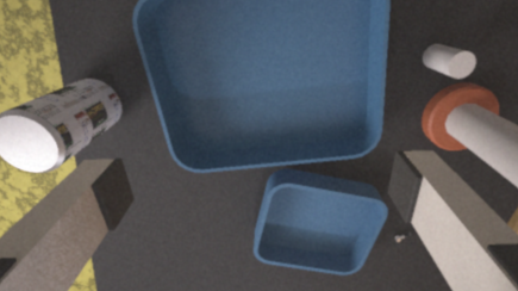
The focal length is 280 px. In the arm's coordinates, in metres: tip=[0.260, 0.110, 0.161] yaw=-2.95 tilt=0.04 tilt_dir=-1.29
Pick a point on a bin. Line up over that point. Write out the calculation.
Bin: pixel (268, 67)
Spot straight below the gripper: (267, 59)
Offset right in the picture ≈ 0.001 m
Offset up in the picture ≈ -0.009 m
Picture right, in the arm's axes = (cos(yaw), sin(yaw)) = (cos(-2.95), sin(-2.95)) = (-0.982, -0.190)
Picture up, in the arm's axes = (-sin(yaw), cos(yaw)) = (0.190, -0.982)
Move = offset right × picture right + offset up × picture up = 0.001 × (-0.982, -0.190) + (-0.009) × (0.190, -0.982) = (-0.003, 0.009) m
Target = tip + move = (0.260, 0.110) + (-0.003, 0.009) = (0.257, 0.119) m
Length of the move = √((-0.003)² + 0.009²) = 0.009 m
Lined up already (within 0.02 m)? 0.009 < 0.02, so yes
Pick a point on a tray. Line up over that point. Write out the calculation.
Tray: pixel (318, 222)
Spot straight below the gripper: (267, 59)
Offset right in the picture ≈ 0.075 m
Offset up in the picture ≈ -0.260 m
Picture right, in the arm's axes = (cos(yaw), sin(yaw)) = (cos(-2.95), sin(-2.95)) = (-0.982, -0.190)
Picture up, in the arm's axes = (-sin(yaw), cos(yaw)) = (0.190, -0.982)
Move = offset right × picture right + offset up × picture up = 0.075 × (-0.982, -0.190) + (-0.260) × (0.190, -0.982) = (-0.123, 0.241) m
Target = tip + move = (0.260, 0.110) + (-0.123, 0.241) = (0.137, 0.351) m
Length of the move = √((-0.123)² + 0.241²) = 0.271 m
Lined up already (within 0.02 m)? 0.271 ≥ 0.02, so no
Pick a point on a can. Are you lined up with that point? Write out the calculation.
Can: pixel (55, 125)
Spot straight below the gripper: (267, 59)
Offset right in the picture ≈ -0.196 m
Offset up in the picture ≈ -0.035 m
Picture right, in the arm's axes = (cos(yaw), sin(yaw)) = (cos(-2.95), sin(-2.95)) = (-0.982, -0.190)
Picture up, in the arm's axes = (-sin(yaw), cos(yaw)) = (0.190, -0.982)
Move = offset right × picture right + offset up × picture up = -0.196 × (-0.982, -0.190) + (-0.035) × (0.190, -0.982) = (0.186, 0.072) m
Target = tip + move = (0.260, 0.110) + (0.186, 0.072) = (0.446, 0.182) m
Length of the move = √(0.186² + 0.072²) = 0.199 m
Lined up (within 0.02 m)? 0.199 ≥ 0.02, so no
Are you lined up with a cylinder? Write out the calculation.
Cylinder: pixel (449, 61)
Spot straight below the gripper: (267, 59)
Offset right in the picture ≈ 0.193 m
Offset up in the picture ≈ 0.003 m
Picture right, in the arm's axes = (cos(yaw), sin(yaw)) = (cos(-2.95), sin(-2.95)) = (-0.982, -0.190)
Picture up, in the arm's axes = (-sin(yaw), cos(yaw)) = (0.190, -0.982)
Move = offset right × picture right + offset up × picture up = 0.193 × (-0.982, -0.190) + 0.003 × (0.190, -0.982) = (-0.189, -0.040) m
Target = tip + move = (0.260, 0.110) + (-0.189, -0.040) = (0.071, 0.070) m
Length of the move = √((-0.189)² + (-0.040)²) = 0.193 m
Lined up (within 0.02 m)? 0.193 ≥ 0.02, so no
